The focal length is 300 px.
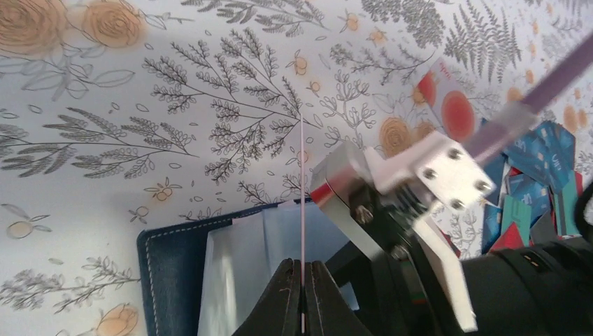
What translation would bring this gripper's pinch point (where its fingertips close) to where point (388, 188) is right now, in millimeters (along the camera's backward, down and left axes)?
(-9, -27, -29)

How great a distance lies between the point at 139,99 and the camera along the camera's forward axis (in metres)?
0.171

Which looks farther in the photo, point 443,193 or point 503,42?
point 503,42

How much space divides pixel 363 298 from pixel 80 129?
17.9 cm

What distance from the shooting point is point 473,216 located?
307mm

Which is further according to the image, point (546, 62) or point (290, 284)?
point (546, 62)

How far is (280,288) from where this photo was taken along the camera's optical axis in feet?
0.238

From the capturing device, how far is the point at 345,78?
244 mm

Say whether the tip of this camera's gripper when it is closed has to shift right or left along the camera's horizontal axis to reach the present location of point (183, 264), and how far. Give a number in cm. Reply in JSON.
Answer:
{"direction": "left", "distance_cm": 6.8}

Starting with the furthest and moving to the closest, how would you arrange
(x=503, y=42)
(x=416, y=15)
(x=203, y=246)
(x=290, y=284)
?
(x=503, y=42) > (x=416, y=15) > (x=203, y=246) > (x=290, y=284)

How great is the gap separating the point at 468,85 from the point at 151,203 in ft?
1.068

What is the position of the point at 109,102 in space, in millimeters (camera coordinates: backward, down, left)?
(-164, -35, 103)

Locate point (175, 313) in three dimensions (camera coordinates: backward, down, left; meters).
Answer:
(-0.169, 0.083, 0.069)

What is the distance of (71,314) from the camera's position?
148 millimetres

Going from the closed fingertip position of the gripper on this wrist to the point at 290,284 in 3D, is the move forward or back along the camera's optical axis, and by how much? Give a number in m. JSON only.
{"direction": "back", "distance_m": 0.019}

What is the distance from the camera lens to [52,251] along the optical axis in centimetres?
14.7

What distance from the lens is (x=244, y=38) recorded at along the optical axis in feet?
0.672

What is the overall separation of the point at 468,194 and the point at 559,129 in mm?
441

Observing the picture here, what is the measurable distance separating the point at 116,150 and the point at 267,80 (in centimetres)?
10.4

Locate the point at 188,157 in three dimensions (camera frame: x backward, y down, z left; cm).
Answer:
(-18.1, -0.6, 6.5)

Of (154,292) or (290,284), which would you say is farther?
(154,292)

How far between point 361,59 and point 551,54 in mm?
358

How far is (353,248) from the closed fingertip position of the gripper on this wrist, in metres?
0.085

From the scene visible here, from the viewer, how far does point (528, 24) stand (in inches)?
15.72

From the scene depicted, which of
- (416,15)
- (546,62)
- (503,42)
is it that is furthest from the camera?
(546,62)

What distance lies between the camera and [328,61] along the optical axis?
0.237 metres

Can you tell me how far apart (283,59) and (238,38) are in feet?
0.112
